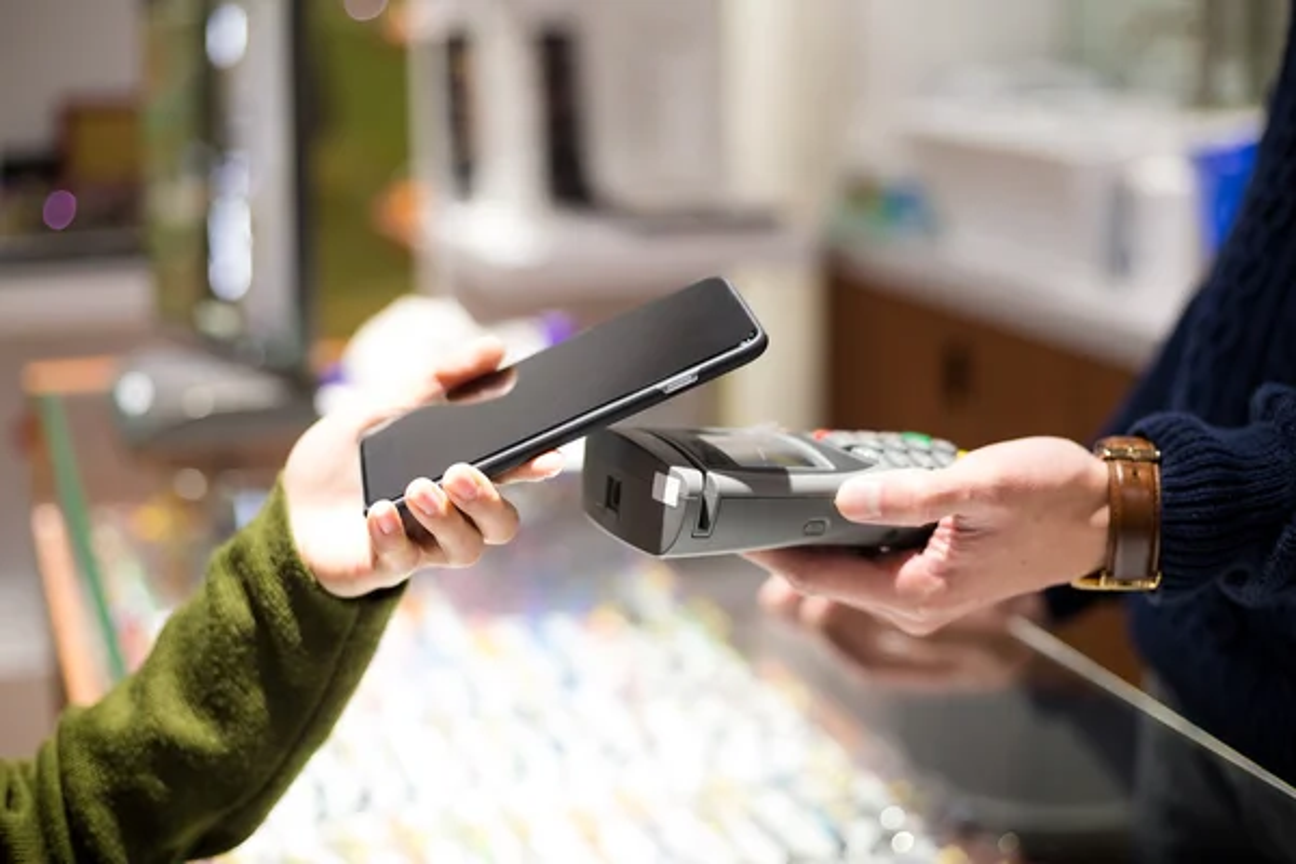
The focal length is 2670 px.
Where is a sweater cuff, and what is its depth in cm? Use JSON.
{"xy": [288, 562], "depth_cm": 101.0}
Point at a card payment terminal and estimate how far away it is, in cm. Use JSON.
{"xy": [741, 489], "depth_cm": 95.8}
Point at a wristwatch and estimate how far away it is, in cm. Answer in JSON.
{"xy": [1130, 517], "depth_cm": 97.5}
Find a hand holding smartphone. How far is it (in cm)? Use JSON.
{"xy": [569, 392], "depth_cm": 97.6}
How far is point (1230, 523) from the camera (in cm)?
98.0
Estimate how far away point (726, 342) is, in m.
0.95
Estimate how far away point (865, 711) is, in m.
1.24
